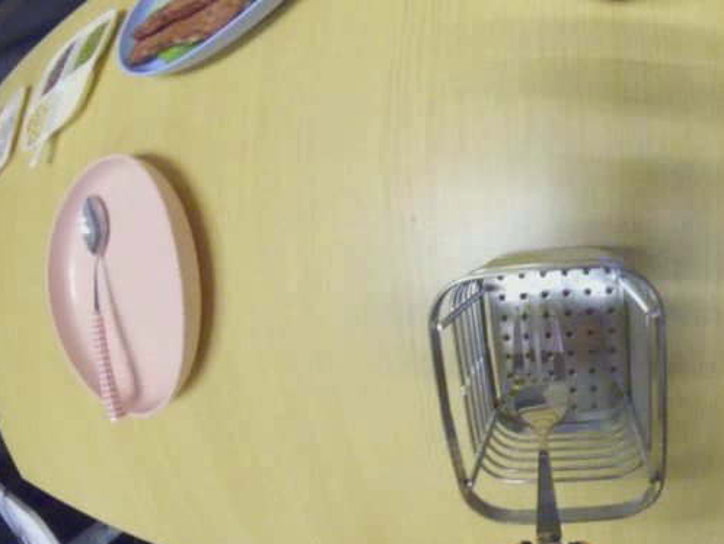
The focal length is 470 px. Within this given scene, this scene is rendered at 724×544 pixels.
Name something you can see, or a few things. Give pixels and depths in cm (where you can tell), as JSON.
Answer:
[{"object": "worktop", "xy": [380, 165], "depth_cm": 27.4}, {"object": "fork", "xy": [547, 471]}, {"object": "pink plate", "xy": [166, 279]}, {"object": "wire cutlery holder", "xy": [599, 336]}, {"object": "spoon", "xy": [101, 301]}]

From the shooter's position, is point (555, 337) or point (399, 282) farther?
point (399, 282)

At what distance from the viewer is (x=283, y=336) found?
1.018 ft

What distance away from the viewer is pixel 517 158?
0.241 m

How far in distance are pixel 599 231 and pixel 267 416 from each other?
26.2cm

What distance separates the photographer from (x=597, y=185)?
0.735 feet

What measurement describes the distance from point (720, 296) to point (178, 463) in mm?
453

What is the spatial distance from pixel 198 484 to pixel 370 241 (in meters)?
0.300

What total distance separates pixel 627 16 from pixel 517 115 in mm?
103

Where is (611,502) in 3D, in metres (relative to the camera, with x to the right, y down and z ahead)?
(0.144, 0.164, 0.226)

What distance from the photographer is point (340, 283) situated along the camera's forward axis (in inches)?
11.38

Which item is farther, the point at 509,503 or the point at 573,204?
the point at 509,503

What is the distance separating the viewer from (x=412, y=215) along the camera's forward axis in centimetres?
26.7

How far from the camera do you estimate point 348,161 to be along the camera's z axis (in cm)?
28.3

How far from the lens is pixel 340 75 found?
28.4 centimetres

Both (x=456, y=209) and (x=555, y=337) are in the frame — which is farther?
(x=456, y=209)

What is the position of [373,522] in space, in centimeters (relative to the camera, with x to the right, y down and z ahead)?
(-0.8, 20.4, 30.1)

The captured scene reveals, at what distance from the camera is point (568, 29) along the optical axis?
8.88 inches
